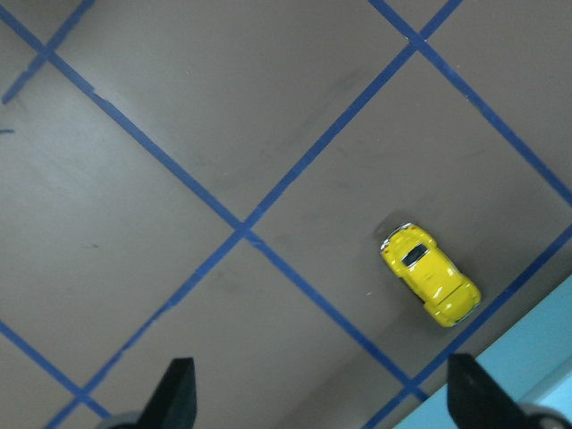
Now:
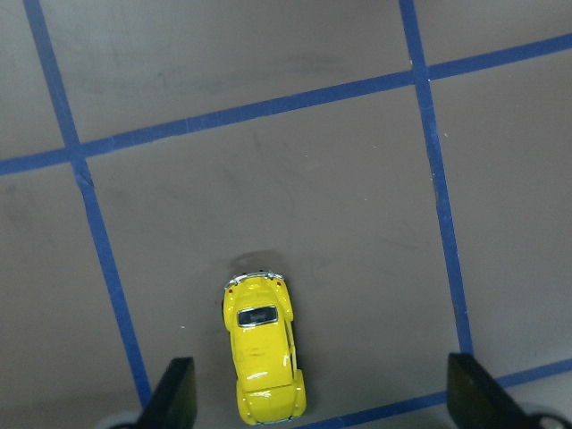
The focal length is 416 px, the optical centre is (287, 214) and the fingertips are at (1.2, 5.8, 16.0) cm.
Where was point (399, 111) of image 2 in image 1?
[418, 73]
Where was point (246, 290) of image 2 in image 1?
[396, 244]
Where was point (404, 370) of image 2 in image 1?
[529, 231]
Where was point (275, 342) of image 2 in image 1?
[436, 263]
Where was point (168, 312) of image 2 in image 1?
[354, 290]
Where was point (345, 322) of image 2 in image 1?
[469, 225]
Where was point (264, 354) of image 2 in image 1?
[434, 274]
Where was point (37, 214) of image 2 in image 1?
[243, 279]
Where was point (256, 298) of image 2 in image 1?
[405, 246]
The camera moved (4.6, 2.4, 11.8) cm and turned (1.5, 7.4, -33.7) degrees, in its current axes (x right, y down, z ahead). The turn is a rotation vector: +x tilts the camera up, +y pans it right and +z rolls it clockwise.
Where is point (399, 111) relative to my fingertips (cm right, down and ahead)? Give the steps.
In image 1: (418, 73)
Lens distortion: small
Without the rotation = (418, 73) rotated by (-1.5, -7.4, 33.7) degrees = (413, 167)
Shift in y = 167 - 111 = 56 px
Pixels from centre = 167 - 214 = -47 px
Depth = (focal length * move down - pixels from centre * move ahead) / shift = (416 * 2.4 - (-47) * 11.8) / 56 = (998.4 - (-554.6)) / 56 = 1553 / 56 = 27.7 cm
Right of the camera = (x - centre x) * depth / focal length = (399 - 287) * 27.7 / 416 = 7.5 cm
Down from the camera = (y - centre y) * depth / focal length = (111 - 214) * 27.7 / 416 = -6.9 cm
Offset = (right, down, depth) - fingertips = (7.5, -6.9, 27.7) - (1.2, 5.8, 16.0) = (6.3, -12.7, 11.7) cm
Between the fingers? no
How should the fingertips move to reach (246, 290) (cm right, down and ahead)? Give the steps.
In image 1: (396, 244)
Lens distortion: small
Without the rotation = (396, 244) rotated by (-1.5, -7.4, 33.7) degrees = (306, 293)
Shift in x = 306 - 246 = 60 px
Pixels from centre = 306 - 287 = 19 px
Depth = (focal length * move right - pixels from centre * move ahead) / shift = (416 * 4.6 - 19 * 11.8) / 60 = (1913.6 - 224.2) / 60 = 1689.4 / 60 = 28.2 cm
Right of the camera = (x - centre x) * depth / focal length = (246 - 287) * 28.2 / 416 = -2.8 cm
Down from the camera = (y - centre y) * depth / focal length = (290 - 214) * 28.2 / 416 = 5.2 cm
Offset = (right, down, depth) - fingertips = (-2.8, 5.2, 28.2) - (1.2, 5.8, 16.0) = (-4.0, -0.6, 12.2) cm
Between the fingers? no
